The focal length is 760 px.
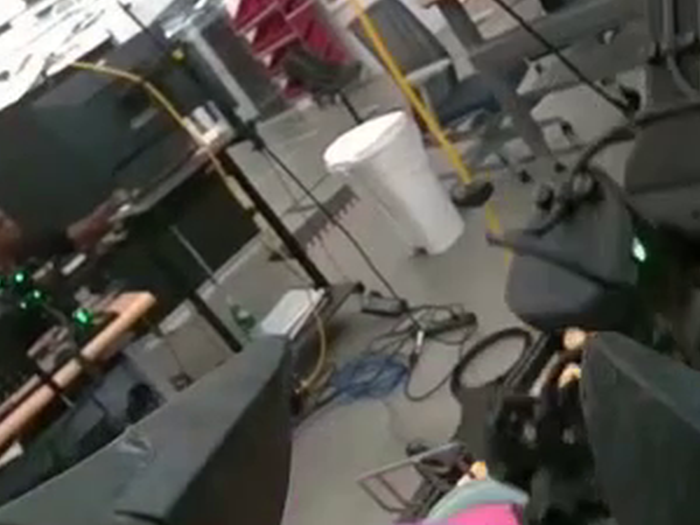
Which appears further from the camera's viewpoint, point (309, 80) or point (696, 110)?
point (309, 80)

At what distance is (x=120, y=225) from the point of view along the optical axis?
2978 millimetres

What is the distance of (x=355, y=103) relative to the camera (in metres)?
5.161

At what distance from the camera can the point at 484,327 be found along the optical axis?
9.119 ft

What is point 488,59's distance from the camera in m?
3.109

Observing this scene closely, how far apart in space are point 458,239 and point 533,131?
25.13 inches

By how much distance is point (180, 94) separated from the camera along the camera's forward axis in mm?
2922

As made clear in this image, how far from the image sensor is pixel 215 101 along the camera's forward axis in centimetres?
300.4

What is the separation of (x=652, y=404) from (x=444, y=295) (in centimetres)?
315.2

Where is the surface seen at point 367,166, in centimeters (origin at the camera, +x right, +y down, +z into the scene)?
(8.2, -43.2, 340.1)

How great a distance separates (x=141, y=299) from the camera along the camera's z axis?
271.6cm

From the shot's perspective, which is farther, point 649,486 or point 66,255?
point 66,255

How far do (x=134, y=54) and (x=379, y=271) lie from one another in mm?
1593

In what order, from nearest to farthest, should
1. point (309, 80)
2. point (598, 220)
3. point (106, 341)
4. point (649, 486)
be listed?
point (649, 486) < point (598, 220) < point (106, 341) < point (309, 80)

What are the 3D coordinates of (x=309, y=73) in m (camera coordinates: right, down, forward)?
(-0.276, -1.300, 5.173)

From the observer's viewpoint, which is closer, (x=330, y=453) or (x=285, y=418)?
(x=285, y=418)

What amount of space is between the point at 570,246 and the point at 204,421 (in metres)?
0.307

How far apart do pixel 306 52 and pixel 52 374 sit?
3259 mm

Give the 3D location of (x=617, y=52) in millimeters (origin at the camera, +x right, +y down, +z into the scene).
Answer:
(1074, -844, 2964)

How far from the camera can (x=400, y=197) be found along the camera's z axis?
3.477 meters

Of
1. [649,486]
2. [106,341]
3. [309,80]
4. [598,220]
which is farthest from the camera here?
[309,80]

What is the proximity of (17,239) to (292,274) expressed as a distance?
1371mm

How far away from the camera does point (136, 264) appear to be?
10.093ft
